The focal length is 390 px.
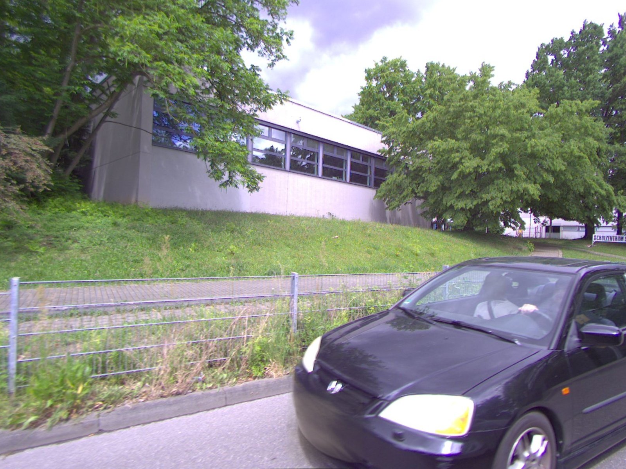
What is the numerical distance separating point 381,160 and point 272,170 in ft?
39.4

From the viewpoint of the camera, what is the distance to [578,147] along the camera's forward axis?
23166mm

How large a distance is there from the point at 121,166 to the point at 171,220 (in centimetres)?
840

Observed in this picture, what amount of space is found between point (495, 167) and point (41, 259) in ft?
75.1

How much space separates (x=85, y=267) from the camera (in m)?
9.26

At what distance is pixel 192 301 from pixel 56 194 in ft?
30.4

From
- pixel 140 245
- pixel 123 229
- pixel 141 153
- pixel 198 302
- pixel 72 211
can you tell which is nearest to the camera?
pixel 198 302

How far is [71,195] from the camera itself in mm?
15833

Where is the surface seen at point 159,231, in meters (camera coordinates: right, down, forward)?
(-4.95, -0.07, 12.37)

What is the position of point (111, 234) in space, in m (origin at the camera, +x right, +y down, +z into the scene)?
(-5.98, -0.01, 11.41)

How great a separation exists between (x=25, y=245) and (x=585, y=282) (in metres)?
11.6

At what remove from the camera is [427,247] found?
17746 mm

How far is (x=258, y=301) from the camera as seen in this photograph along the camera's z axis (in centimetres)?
780

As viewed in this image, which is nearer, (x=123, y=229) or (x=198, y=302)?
(x=198, y=302)

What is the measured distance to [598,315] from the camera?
3033 millimetres

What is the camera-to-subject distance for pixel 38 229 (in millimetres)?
10691

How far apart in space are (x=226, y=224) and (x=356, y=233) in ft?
19.3

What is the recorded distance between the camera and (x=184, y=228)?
13047 millimetres

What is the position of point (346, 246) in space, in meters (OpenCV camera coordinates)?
(1.33, 0.44, 15.30)

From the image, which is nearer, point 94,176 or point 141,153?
point 141,153

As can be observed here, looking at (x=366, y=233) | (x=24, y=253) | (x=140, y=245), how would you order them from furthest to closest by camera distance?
(x=366, y=233) > (x=140, y=245) > (x=24, y=253)

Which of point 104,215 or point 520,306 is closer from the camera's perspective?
point 520,306

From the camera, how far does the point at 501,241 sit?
2458 cm
